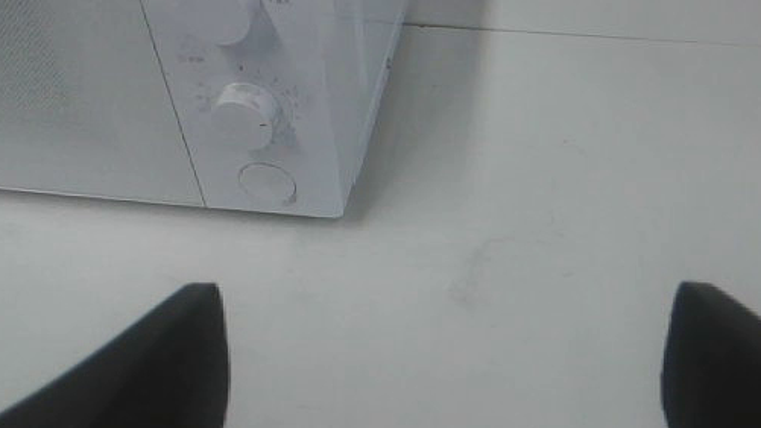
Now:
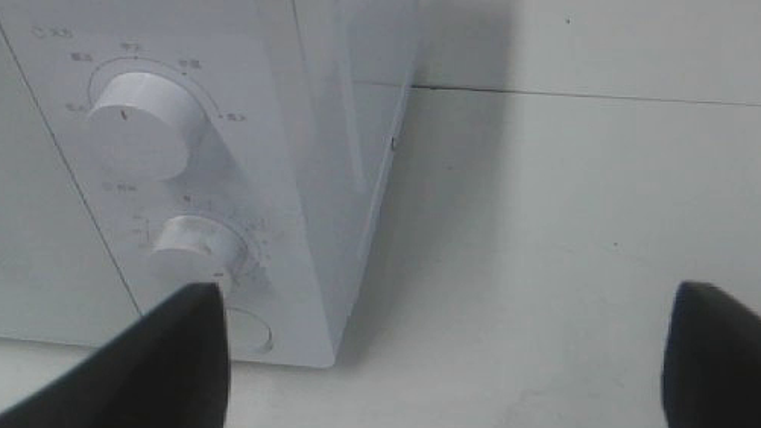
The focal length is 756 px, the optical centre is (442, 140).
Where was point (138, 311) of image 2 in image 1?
[192, 170]
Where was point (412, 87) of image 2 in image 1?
[404, 21]
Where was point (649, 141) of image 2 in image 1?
[598, 68]
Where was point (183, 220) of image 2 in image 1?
[236, 85]
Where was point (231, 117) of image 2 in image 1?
[278, 0]
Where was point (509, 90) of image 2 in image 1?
[485, 28]
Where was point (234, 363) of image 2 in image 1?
[263, 220]
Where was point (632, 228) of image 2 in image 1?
[580, 131]
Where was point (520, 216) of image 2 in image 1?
[490, 121]
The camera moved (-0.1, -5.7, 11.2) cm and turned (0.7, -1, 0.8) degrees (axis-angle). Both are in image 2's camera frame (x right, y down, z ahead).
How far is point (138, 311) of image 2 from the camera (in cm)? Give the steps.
Same point in image 1: (192, 170)
Lens distortion: small
With the camera's turn undone = (192, 170) rotated by (-0.7, 1, -0.8) degrees = (207, 182)
Shift in y = 182 - 311 = -129 px
Pixels from centre = 182 - 140 = 42 px
Depth = (focal length * move down - pixels from centre * move ahead) / shift = (756 * (-5.7) - 42 * 11.2) / (-129) = (-4309.2 - 470.4) / (-129) = -4779.6 / (-129) = 37.1 cm
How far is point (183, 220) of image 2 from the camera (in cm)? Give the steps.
Same point in image 1: (236, 85)
Lens distortion: small
With the camera's turn undone = (236, 85) rotated by (-0.7, 1, -0.8) degrees = (250, 97)
Shift in y = 97 - 220 = -123 px
Pixels from centre = 97 - 140 = -43 px
Depth = (focal length * move down - pixels from centre * move ahead) / shift = (756 * (-5.7) - (-43) * 11.2) / (-123) = (-4309.2 - (-481.6)) / (-123) = -3827.6 / (-123) = 31.1 cm
